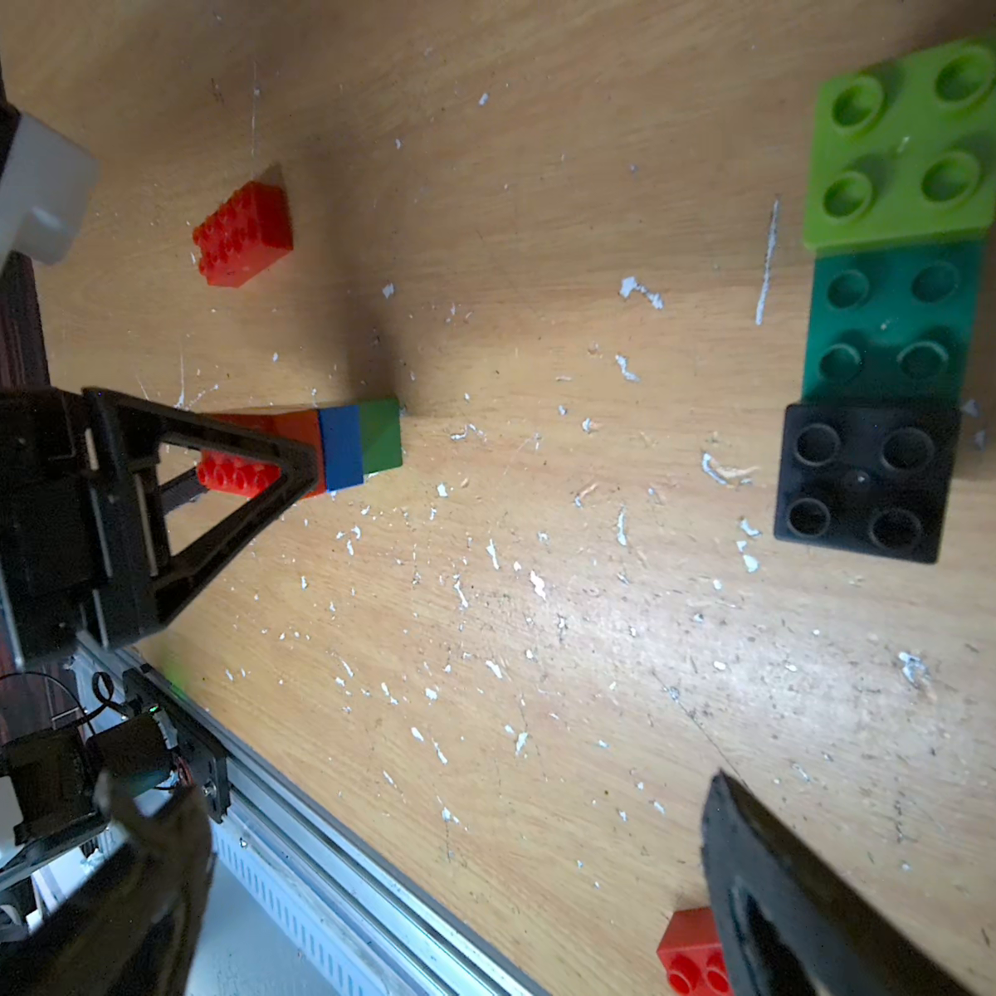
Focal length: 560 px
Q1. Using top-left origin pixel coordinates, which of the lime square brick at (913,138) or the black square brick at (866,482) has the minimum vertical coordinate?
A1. The lime square brick.

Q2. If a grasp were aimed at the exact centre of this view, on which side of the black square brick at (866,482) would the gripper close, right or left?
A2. Left.

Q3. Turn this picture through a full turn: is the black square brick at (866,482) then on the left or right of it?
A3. Right.

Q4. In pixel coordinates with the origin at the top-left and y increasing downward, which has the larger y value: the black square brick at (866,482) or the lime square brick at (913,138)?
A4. The black square brick.

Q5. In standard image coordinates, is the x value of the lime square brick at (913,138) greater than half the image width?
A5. Yes.

